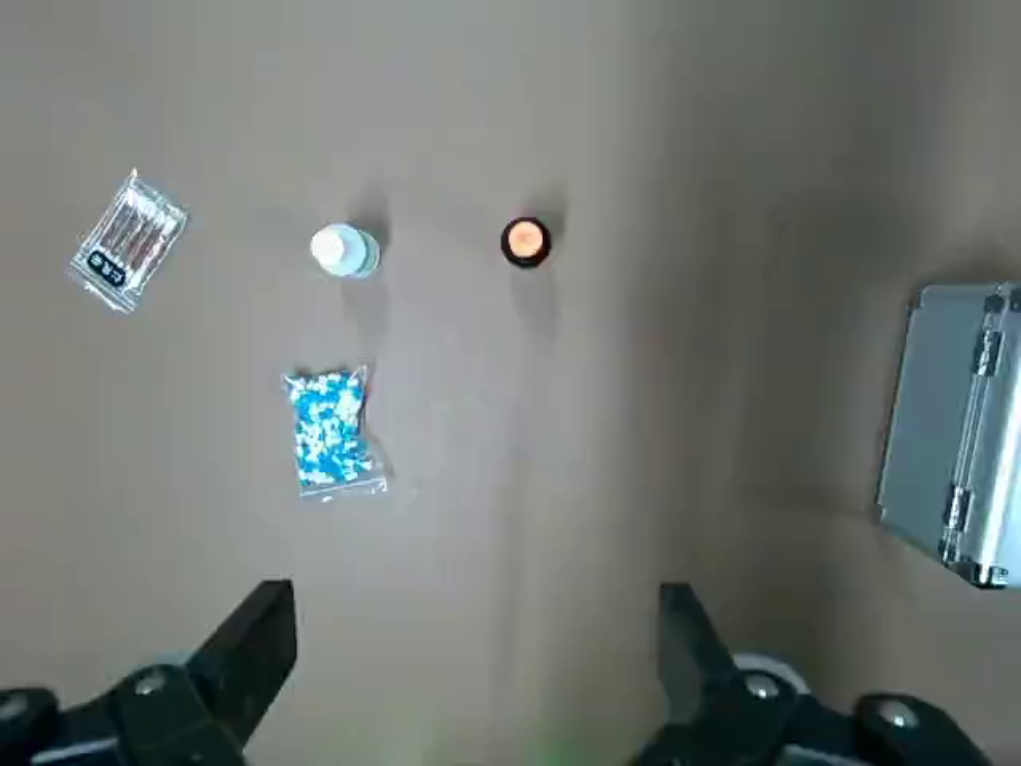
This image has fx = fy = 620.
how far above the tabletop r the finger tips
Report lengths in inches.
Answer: Roughly 19.2 inches
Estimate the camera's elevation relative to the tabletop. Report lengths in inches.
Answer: Roughly 24.9 inches
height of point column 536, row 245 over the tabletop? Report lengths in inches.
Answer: Roughly 3.7 inches
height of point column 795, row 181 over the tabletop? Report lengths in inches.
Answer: Roughly 0.0 inches
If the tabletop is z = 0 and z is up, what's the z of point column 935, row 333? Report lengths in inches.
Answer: Roughly 2.1 inches
